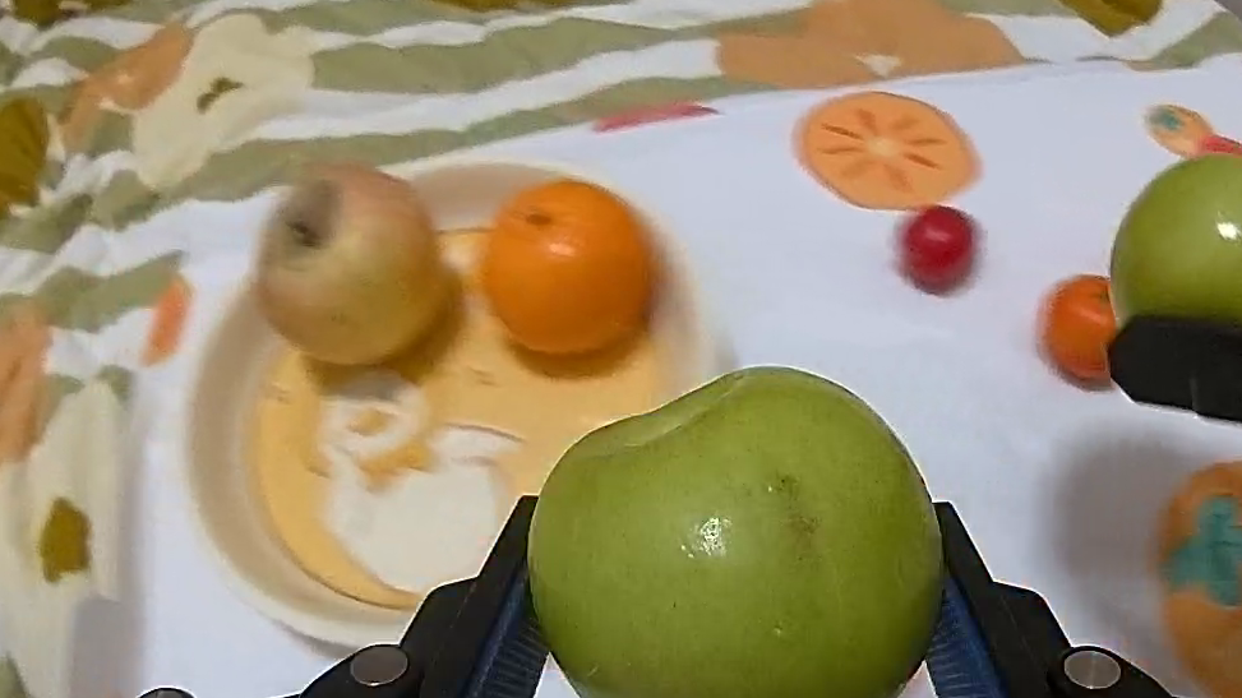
would the orange near (568, 252) be more than 9.2 cm across
No
Could you estimate how far the orange near (568, 252) is from the camera? In centimetres, please.
24.5 cm
I want to know how far the pale red-yellow apple near (349, 276) is from the camera. In centimetres, please.
23.1 cm
